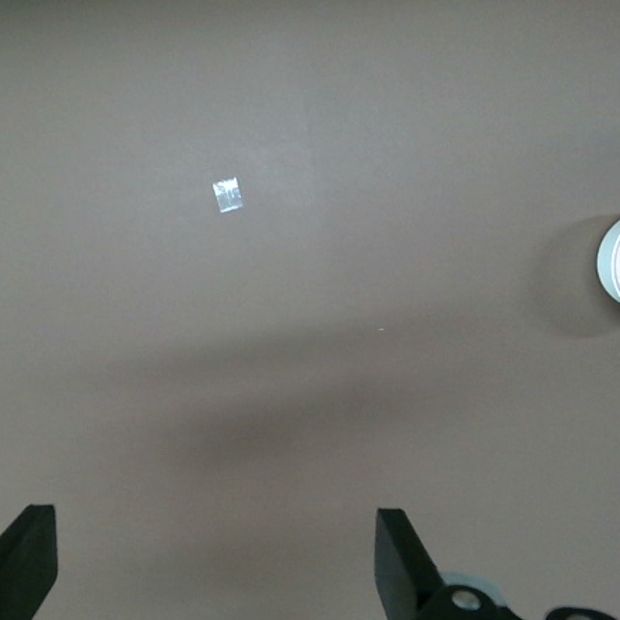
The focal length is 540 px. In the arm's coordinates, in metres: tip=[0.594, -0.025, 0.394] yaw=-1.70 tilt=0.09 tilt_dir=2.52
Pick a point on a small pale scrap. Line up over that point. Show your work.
Small pale scrap: at (227, 192)
Spot straight below the gripper: (258, 310)
Gap right in the picture ≈ -0.029 m
Gap up in the picture ≈ 0.120 m
Picture right, in the arm's axes = (cos(yaw), sin(yaw)) = (cos(-1.70), sin(-1.70)) = (-0.129, -0.992)
Picture up, in the arm's axes = (-sin(yaw), cos(yaw)) = (0.992, -0.129)
Move = gap right × picture right + gap up × picture up = -0.029 × (-0.129, -0.992) + 0.120 × (0.992, -0.129) = (0.123, 0.013) m
Goal = tip + move = (0.594, -0.025) + (0.123, 0.013) = (0.717, -0.012) m
Distance to move = √(0.123² + 0.013²) = 0.124 m
Lined up already (within 0.02 m)? 0.124 ≥ 0.02, so no
